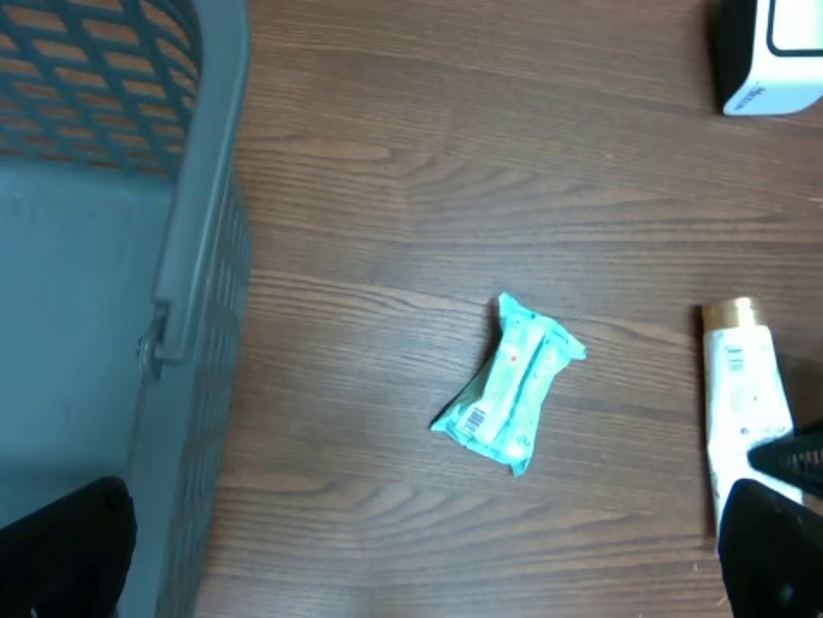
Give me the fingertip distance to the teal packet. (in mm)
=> 356 millimeters.
